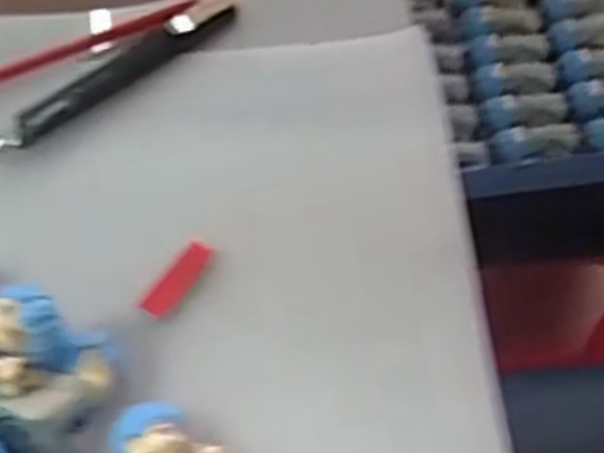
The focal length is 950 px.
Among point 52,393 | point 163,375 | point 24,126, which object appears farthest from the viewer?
point 24,126

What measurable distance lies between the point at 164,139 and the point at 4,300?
121 millimetres

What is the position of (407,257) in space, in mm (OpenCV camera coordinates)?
(42, 13, 391)

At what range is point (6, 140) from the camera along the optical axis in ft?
1.318

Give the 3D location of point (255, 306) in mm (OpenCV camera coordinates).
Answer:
(-19, 32, 379)

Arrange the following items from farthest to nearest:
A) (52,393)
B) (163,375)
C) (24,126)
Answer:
(24,126) > (163,375) > (52,393)

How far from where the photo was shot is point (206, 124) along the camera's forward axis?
0.418 meters

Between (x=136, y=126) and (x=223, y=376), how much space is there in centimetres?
12.0

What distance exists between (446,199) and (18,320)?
183mm

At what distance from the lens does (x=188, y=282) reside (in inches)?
14.87

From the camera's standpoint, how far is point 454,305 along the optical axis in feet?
1.239

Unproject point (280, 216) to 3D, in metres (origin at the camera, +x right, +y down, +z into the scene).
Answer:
(-0.009, -0.004, 0.400)

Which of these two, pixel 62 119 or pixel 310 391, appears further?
pixel 62 119

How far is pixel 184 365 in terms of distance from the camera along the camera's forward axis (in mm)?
362

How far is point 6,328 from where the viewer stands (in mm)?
314

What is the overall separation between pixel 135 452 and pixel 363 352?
0.330 ft

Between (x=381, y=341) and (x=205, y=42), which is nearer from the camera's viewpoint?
(x=381, y=341)

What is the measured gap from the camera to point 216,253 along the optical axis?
0.385 meters

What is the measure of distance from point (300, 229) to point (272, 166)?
0.034m

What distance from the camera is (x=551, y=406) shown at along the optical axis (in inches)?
22.80

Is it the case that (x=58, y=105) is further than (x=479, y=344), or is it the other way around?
(x=58, y=105)

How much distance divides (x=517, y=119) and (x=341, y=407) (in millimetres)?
429

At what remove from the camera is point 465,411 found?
0.359m
